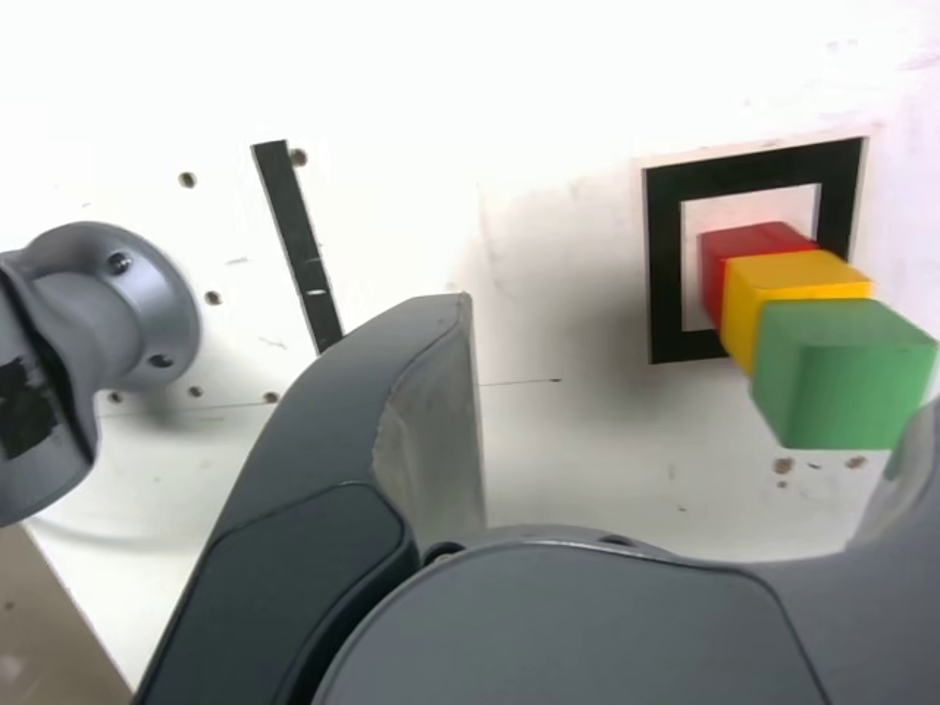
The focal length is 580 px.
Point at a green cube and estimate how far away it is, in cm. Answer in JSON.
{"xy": [843, 367], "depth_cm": 18.1}
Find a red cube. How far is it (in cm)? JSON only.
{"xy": [761, 238], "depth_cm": 26.1}
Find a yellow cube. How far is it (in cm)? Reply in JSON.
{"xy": [758, 279], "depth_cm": 22.2}
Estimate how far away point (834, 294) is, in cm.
20.9
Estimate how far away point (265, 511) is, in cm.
7.2
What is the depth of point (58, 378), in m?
0.262
